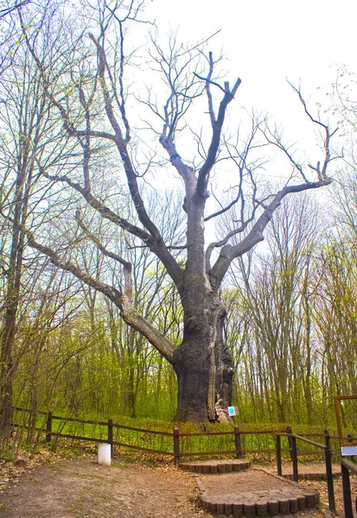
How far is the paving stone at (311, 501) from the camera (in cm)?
532.8
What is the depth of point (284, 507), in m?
5.098
